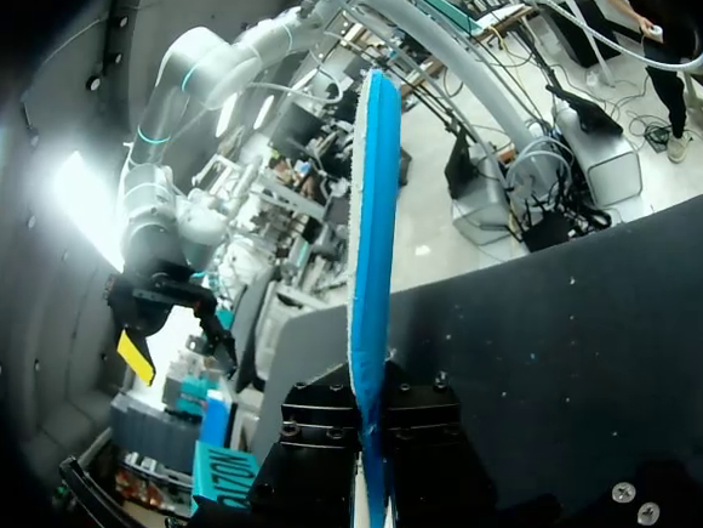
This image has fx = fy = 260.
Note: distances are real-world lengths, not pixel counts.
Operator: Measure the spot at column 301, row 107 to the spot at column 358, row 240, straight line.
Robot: Looks like 2138 millimetres.
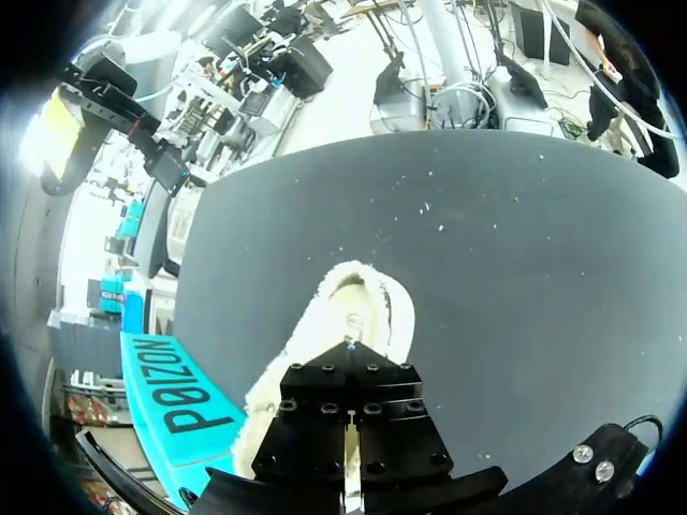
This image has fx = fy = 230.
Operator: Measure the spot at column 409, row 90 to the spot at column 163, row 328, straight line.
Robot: Looks like 2053 millimetres.
